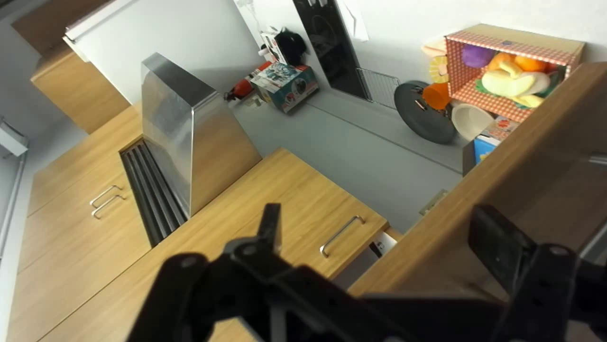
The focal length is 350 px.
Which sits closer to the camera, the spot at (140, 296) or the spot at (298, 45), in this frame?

spot at (140, 296)

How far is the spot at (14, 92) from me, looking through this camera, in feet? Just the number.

10.4

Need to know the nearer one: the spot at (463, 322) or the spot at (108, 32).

spot at (463, 322)

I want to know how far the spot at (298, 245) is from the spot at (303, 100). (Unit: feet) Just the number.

4.1

